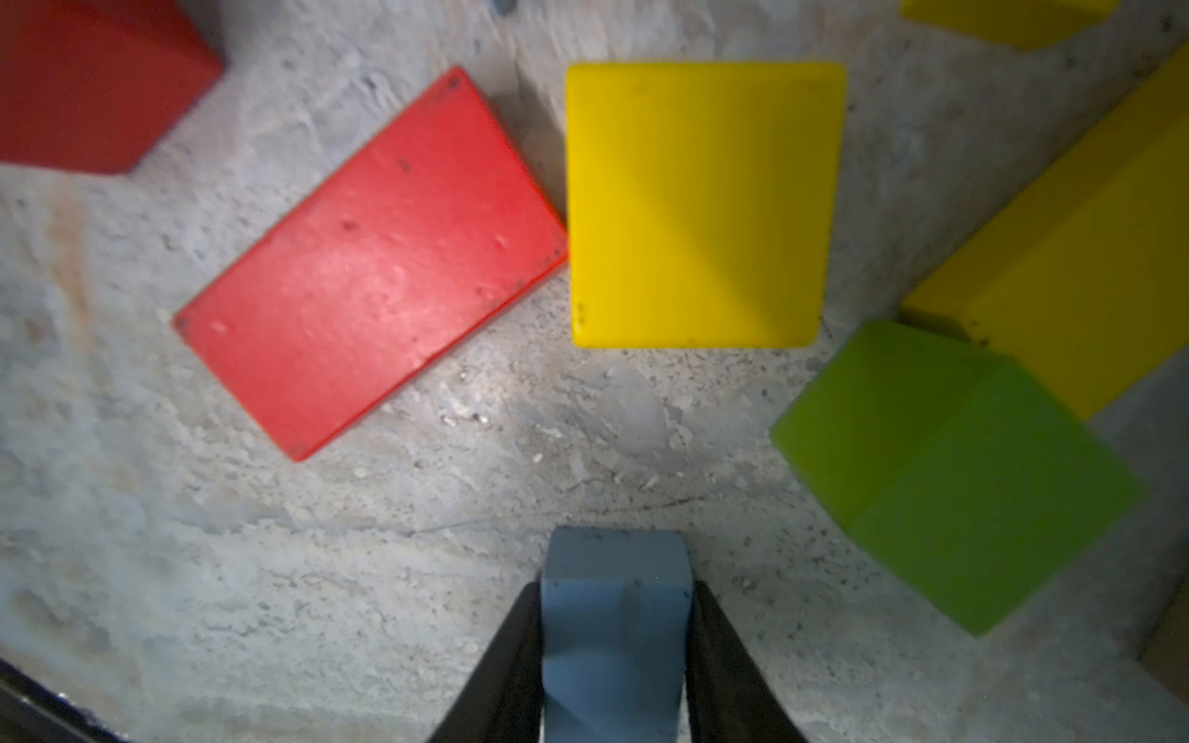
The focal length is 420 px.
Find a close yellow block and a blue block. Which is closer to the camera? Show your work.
Close yellow block: pixel (720, 282), depth ≈ 5.4 cm
Blue block: pixel (617, 579), depth ≈ 8.0 cm
Depths: 5.4 < 8.0
Closer to the camera: close yellow block
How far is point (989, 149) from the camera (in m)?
0.07
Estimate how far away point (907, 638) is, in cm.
10.2
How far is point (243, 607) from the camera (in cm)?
10.1
